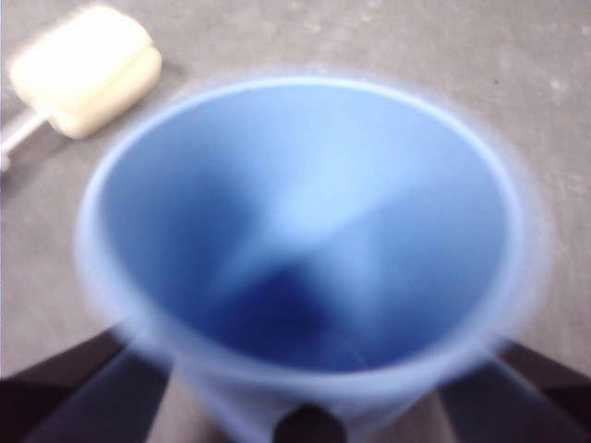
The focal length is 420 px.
**how far away is the cup located at (305, 231) from the camera in this shot
Report lengths in mm. Leave out the unit.**
129

**How far is the spot at (325, 374) from me, looking through this camera (mm)? Leave out the unit.**
104

**Roughly how far is the spot at (431, 71) from the cup located at (305, 231) in the actual scene (mm)? Leave out the unit.**
204

**How far into the scene is the spot at (541, 317), counting from the camera (mm)? Leave out the unit.**
173

**Please report how much more distance separates the camera from the spot at (82, 83) than from the spot at (113, 379). Report lengths in mm. Leave out the unit.**
174

**Can you tell if the spot at (471, 100) is more than 550 millimeters away from the camera? True or false?**
false

**Guess how far the spot at (431, 71) is from the lens. Report lengths in mm. Leave out the unit.**
282

**Quick sanity check: the spot at (557, 134) more than 500 millimeters out from the camera? True or false?**
false

